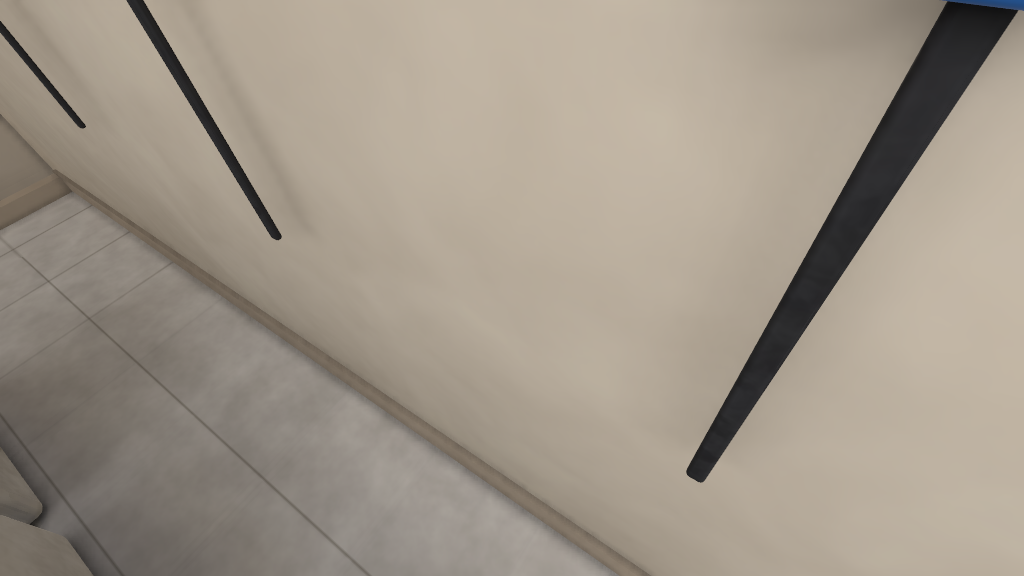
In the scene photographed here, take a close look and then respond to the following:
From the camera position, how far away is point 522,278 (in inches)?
26.15

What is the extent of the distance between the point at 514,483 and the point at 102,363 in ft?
5.812

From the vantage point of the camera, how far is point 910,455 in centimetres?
47.1

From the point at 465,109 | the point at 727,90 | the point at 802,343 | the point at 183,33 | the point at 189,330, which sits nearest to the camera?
the point at 727,90

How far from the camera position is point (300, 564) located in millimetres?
1431

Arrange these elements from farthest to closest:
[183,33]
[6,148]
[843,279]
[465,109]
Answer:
[6,148]
[183,33]
[465,109]
[843,279]

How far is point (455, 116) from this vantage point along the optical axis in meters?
0.526

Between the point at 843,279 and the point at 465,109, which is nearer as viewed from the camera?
the point at 843,279

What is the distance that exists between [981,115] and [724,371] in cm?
33.6

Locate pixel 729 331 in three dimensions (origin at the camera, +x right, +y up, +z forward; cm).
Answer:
(22.5, -4.5, 50.2)

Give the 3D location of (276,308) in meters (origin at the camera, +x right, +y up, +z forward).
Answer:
(-0.849, -0.074, 1.748)

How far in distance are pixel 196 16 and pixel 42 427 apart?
1906 mm

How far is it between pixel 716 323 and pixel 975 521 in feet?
1.028

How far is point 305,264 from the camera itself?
3.922 ft

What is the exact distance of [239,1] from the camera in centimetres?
61.8

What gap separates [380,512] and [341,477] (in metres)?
0.187

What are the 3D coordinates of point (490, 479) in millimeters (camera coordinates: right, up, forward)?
(-66, -589, 1490)

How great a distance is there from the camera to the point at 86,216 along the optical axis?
2613mm

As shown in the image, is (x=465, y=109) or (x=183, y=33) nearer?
(x=465, y=109)

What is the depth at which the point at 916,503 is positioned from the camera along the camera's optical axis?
1.674 ft

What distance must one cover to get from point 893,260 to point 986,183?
3.01 inches

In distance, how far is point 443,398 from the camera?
127.3cm

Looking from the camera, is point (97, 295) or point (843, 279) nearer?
point (843, 279)
